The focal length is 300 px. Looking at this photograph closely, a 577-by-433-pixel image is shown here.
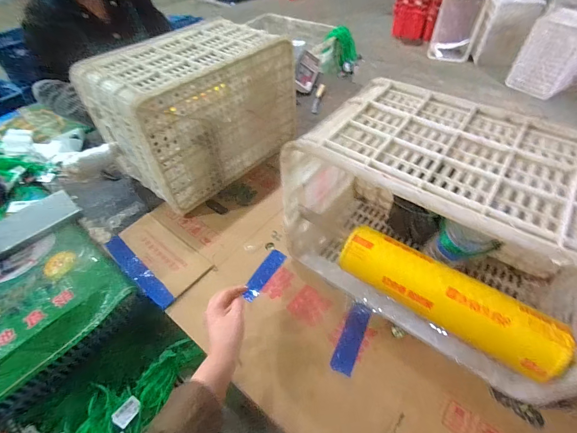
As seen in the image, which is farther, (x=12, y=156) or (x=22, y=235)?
(x=12, y=156)

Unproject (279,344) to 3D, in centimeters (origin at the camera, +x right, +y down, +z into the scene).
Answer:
(-1.8, 26.4, 61.9)

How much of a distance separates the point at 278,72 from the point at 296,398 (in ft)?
2.757

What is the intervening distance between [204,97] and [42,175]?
27.75 inches

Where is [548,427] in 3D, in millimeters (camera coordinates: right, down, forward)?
(448, 365, 518)

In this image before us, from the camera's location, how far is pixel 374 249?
56.6 centimetres

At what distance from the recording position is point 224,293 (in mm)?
513

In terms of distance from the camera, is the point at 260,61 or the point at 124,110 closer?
the point at 124,110

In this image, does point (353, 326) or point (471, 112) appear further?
point (353, 326)

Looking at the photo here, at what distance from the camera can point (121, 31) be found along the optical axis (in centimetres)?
110.6

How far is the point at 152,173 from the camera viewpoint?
2.601ft

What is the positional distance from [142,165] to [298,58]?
98.1cm

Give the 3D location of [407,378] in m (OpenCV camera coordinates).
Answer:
(0.229, 0.310, 0.576)

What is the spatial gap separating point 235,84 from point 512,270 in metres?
0.824

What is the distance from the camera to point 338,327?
63.8 cm

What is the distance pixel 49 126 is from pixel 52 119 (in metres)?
0.048

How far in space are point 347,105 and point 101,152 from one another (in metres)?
0.682

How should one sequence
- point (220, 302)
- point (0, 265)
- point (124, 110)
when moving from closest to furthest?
point (220, 302)
point (124, 110)
point (0, 265)

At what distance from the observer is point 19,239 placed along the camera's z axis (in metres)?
0.834

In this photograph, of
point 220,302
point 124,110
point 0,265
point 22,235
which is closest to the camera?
point 220,302

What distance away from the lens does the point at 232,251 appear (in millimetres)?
783

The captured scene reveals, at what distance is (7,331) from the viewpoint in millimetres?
628

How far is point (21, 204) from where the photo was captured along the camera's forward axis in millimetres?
938
